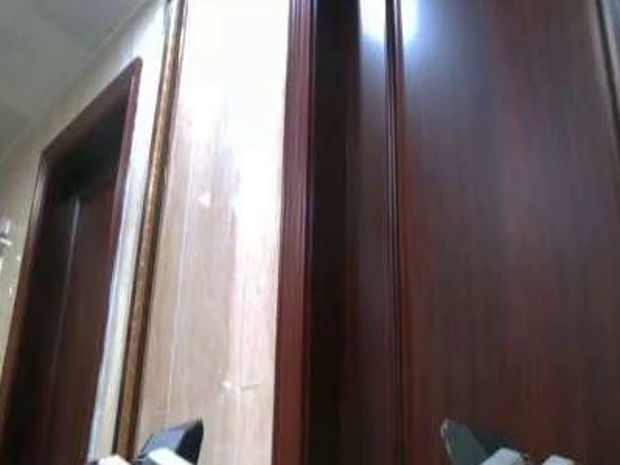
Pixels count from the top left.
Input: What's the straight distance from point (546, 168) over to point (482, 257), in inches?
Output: 5.9 inches
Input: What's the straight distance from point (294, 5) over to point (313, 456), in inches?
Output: 30.4 inches
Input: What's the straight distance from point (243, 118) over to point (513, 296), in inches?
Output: 29.5 inches
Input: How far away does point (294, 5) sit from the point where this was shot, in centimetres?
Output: 121.2 centimetres
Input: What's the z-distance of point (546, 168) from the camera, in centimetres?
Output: 85.3 centimetres
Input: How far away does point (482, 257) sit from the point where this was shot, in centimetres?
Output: 88.8 centimetres
